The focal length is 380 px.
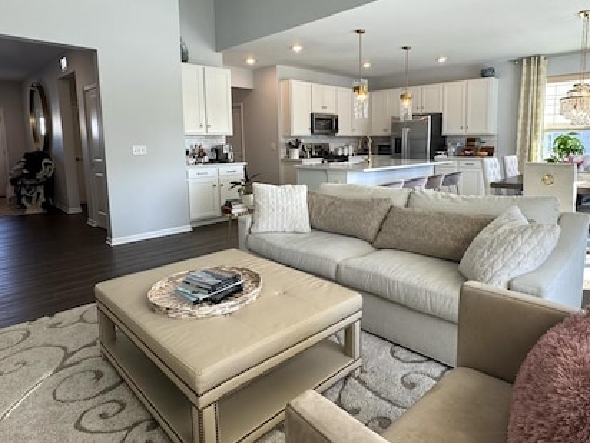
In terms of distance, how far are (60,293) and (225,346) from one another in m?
2.46

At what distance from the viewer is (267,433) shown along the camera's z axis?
1.70m

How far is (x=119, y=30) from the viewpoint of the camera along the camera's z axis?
447 centimetres

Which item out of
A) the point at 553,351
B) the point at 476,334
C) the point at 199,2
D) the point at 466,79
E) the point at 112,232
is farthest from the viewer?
the point at 466,79

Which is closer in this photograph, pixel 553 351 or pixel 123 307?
pixel 553 351

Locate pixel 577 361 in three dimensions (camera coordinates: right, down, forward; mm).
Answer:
(618, 303, 799)

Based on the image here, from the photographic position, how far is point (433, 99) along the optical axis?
7.12 meters

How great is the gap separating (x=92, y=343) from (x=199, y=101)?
402 cm

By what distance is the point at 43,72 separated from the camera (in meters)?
7.41

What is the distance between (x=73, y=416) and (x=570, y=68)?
7.47 meters

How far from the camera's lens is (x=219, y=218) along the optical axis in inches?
238

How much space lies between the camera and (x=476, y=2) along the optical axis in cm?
363

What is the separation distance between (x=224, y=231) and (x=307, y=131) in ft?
9.08

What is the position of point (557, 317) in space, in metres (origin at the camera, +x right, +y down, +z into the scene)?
(0.79, 0.28, 1.09)

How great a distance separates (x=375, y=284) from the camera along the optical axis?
227 centimetres

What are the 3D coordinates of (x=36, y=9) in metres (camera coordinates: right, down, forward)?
(-2.63, -2.20, 3.95)

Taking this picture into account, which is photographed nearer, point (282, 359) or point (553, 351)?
point (553, 351)

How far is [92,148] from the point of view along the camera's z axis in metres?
5.50

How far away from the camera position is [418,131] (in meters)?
7.12

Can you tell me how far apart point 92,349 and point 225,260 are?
908 mm

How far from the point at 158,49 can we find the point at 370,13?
8.82 feet

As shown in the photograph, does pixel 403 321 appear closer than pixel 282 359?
No

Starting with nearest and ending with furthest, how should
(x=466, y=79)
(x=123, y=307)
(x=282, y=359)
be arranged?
(x=282, y=359)
(x=123, y=307)
(x=466, y=79)
